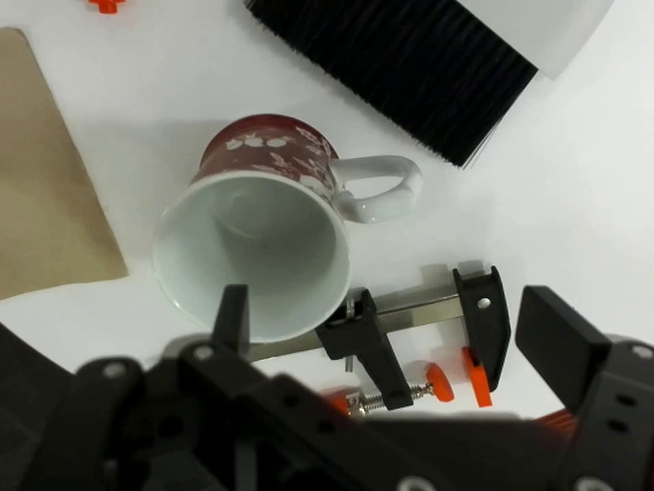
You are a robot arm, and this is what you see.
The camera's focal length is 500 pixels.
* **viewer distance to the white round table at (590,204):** 12.5 in.
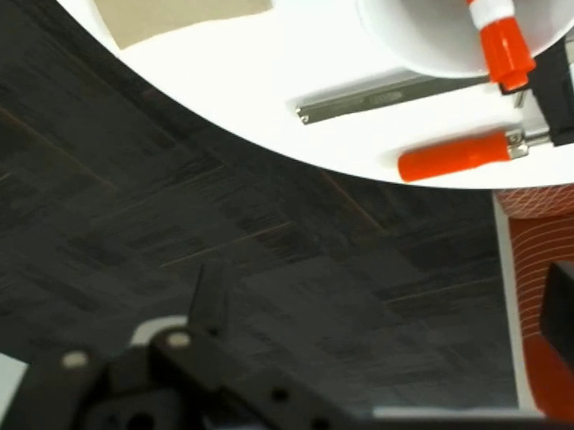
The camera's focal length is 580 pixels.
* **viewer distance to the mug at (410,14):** 11.1 in.
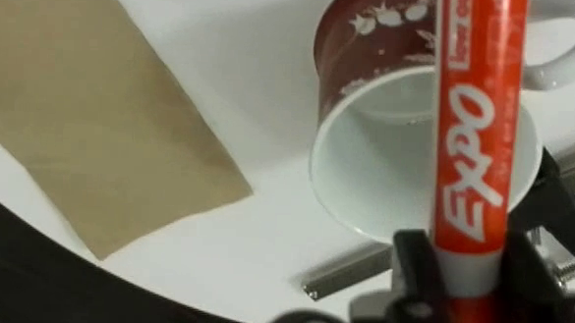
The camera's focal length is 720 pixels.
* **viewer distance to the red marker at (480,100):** 5.4 in.
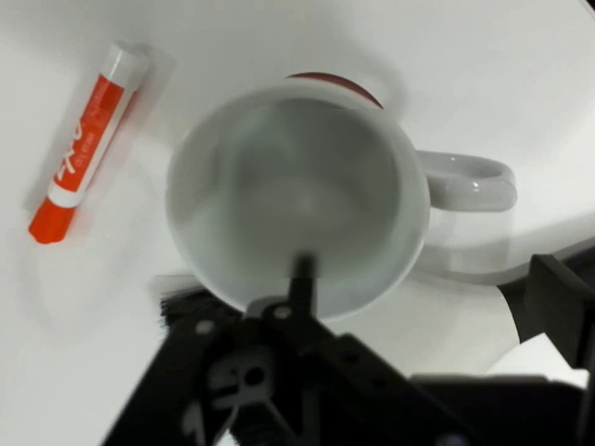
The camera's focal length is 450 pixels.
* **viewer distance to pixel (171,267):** 11.0 in.
